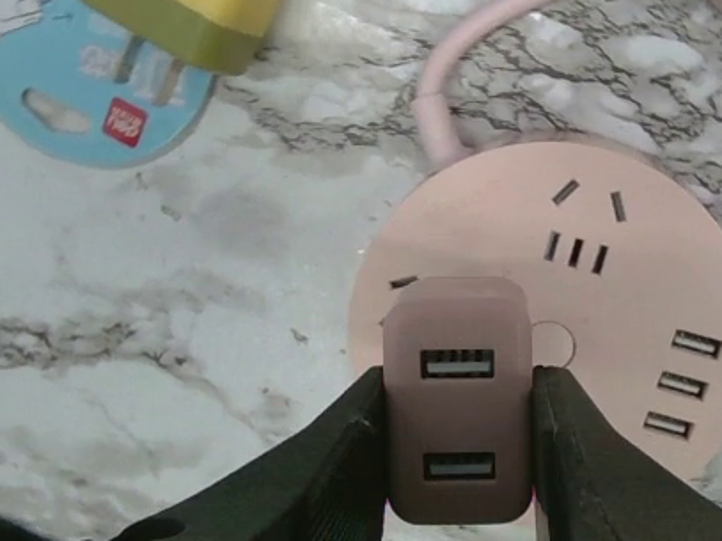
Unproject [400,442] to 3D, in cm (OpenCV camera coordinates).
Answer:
(0.7, 2.9, 13.1)

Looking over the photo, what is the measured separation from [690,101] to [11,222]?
0.688ft

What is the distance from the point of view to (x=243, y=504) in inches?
3.32

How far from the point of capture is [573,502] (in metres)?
0.08

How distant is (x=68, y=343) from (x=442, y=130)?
0.473 feet

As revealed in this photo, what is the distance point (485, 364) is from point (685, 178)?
0.364 ft

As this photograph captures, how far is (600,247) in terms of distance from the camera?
188 mm

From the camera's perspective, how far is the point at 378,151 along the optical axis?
8.93 inches

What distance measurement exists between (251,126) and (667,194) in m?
0.12

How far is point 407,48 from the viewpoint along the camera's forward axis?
218mm

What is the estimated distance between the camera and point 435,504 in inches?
5.11

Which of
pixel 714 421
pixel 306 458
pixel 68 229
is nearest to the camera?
pixel 306 458

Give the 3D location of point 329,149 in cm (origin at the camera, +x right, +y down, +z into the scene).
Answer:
(-0.8, -3.5, 23.1)

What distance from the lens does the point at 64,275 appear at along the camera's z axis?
26.3 centimetres

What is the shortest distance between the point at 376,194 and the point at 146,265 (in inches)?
3.06

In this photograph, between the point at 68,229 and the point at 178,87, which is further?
the point at 68,229

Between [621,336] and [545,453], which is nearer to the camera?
[545,453]

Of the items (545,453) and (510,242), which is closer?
(545,453)

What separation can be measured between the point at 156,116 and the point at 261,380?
0.09 meters

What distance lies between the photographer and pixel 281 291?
245 millimetres

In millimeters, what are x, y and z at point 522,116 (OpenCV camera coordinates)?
(46, -44, 214)

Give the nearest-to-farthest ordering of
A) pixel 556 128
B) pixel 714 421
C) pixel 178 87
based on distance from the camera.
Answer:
pixel 714 421 → pixel 556 128 → pixel 178 87

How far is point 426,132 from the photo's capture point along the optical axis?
210 mm
